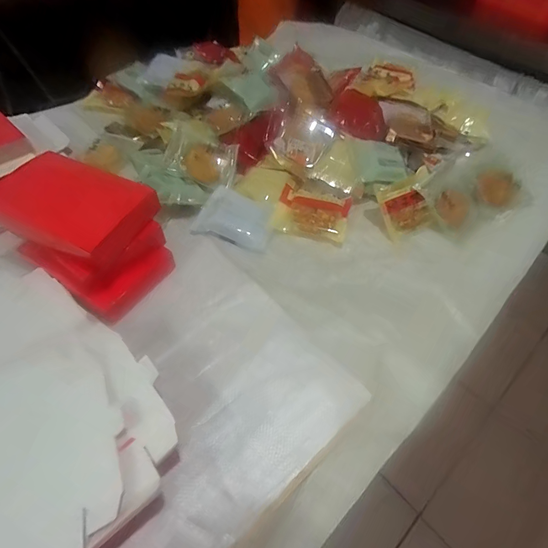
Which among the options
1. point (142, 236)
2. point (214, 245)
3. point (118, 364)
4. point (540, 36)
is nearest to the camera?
point (118, 364)

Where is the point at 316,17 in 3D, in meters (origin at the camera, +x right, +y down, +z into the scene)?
(0.188, -1.132, 1.569)

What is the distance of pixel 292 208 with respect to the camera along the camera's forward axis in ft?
2.075

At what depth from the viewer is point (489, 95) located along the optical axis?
2.955 feet

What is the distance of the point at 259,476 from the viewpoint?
0.396 meters

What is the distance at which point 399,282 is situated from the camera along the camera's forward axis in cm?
55.8

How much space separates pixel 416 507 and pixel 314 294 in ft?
2.691

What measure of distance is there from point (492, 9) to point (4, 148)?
5.763ft

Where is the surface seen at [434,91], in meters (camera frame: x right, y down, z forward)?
(0.411, -0.466, 0.909)

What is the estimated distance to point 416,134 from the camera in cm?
68.6

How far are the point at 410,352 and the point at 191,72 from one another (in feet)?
2.371

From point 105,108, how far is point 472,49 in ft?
5.084

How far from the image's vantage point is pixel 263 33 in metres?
1.551

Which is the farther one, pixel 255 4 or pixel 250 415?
pixel 255 4

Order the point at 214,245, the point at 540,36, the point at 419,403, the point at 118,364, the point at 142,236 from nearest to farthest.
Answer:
the point at 118,364 → the point at 419,403 → the point at 142,236 → the point at 214,245 → the point at 540,36

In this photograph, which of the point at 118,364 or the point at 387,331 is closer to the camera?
the point at 118,364

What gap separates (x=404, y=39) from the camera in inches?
60.69

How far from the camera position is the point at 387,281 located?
557mm

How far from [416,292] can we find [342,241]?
142 millimetres

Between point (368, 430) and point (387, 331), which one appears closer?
point (368, 430)

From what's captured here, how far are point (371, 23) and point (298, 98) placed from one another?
3.881 ft

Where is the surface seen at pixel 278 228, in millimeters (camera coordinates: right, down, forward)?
(7, -78, 612)

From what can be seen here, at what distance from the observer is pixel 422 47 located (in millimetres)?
1525
